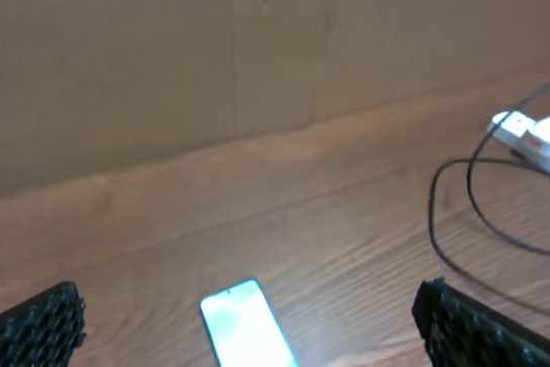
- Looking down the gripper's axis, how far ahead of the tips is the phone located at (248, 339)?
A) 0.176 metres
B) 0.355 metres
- A
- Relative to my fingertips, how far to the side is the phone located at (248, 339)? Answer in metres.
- 0.005 metres to the right.
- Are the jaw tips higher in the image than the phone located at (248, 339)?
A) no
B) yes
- B
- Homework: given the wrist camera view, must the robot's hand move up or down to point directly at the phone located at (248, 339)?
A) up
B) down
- B
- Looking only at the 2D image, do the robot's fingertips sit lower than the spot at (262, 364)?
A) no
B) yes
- A
